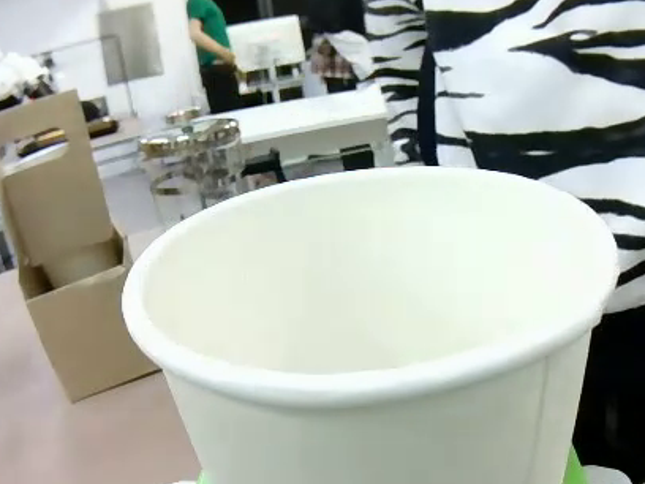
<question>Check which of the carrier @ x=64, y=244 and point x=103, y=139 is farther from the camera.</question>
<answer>point x=103, y=139</answer>
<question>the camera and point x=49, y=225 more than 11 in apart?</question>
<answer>Yes.</answer>
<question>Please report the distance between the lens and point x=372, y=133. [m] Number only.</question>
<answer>1.620</answer>
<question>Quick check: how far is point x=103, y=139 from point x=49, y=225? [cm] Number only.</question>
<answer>150.9</answer>
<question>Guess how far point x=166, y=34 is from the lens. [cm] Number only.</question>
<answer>611.5</answer>
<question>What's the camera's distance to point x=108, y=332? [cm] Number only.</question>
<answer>41.3</answer>
